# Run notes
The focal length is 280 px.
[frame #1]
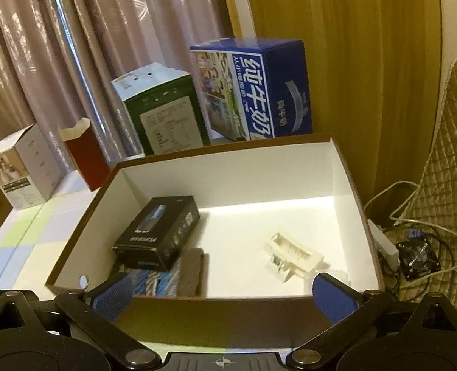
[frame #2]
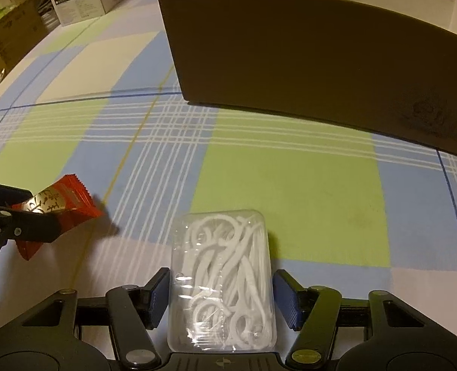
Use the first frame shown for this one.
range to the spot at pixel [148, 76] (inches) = 21.1
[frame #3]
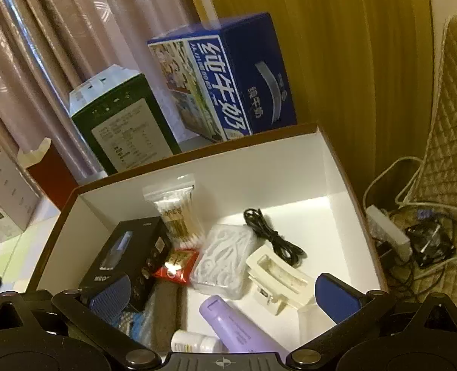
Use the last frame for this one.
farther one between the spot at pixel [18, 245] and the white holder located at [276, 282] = spot at pixel [18, 245]
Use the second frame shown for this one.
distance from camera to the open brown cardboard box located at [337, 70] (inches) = 7.9
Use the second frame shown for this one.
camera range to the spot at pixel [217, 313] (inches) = 4.8
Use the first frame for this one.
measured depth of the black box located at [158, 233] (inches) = 14.7
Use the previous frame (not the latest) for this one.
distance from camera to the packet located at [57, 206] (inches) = 6.6
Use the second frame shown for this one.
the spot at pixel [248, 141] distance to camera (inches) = 9.7
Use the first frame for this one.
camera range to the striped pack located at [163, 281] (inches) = 13.9
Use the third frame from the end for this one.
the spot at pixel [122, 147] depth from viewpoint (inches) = 60.0
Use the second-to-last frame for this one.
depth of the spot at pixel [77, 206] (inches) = 7.0
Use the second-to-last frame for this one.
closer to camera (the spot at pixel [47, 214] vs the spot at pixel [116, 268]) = spot at pixel [47, 214]
